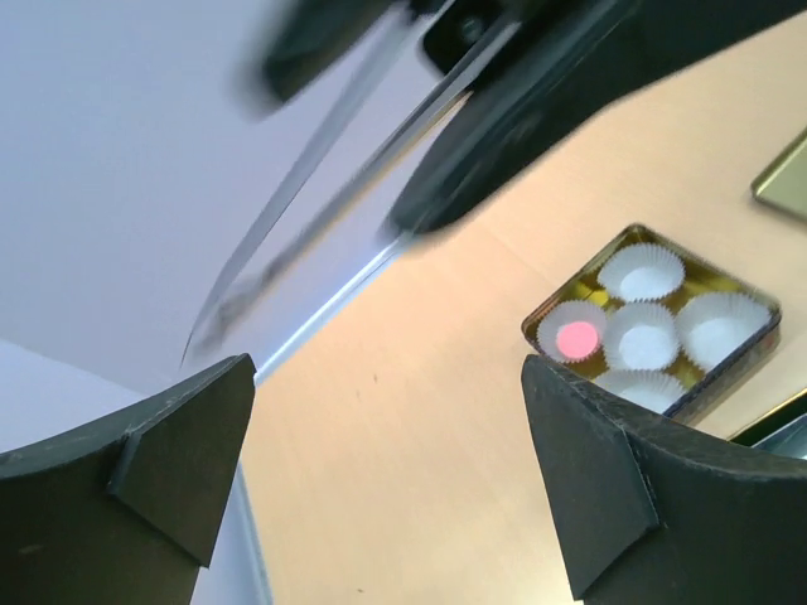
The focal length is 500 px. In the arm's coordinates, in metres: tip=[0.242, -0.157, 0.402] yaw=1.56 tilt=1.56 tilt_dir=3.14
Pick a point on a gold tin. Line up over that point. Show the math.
Gold tin: pixel (708, 387)
Where the gripper would land: (649, 570)
Gap right in the image: about 0.093 m
Gap up in the image: about 0.124 m
Image right, in the arm's axes = (cos(yaw), sin(yaw)) = (cos(1.56), sin(1.56)) = (0.011, 1.000)
Image up, in the arm's axes = (-sin(yaw), cos(yaw)) = (-1.000, 0.011)
Move = gap right * image right + gap up * image up = 0.093 * (0.011, 1.000) + 0.124 * (-1.000, 0.011) = (-0.123, 0.094) m
Goal = tip + move = (0.242, -0.157) + (-0.123, 0.094) = (0.119, -0.063) m
Distance to move = sqrt((-0.123)^2 + 0.094^2) = 0.155 m
Lined up to begin with (within 0.02 m)? 0.155 >= 0.02, so no
